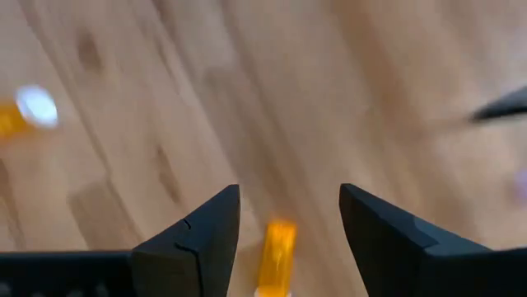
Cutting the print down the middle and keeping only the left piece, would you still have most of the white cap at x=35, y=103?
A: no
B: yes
B
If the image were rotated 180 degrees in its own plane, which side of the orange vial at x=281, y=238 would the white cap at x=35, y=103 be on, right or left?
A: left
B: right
B
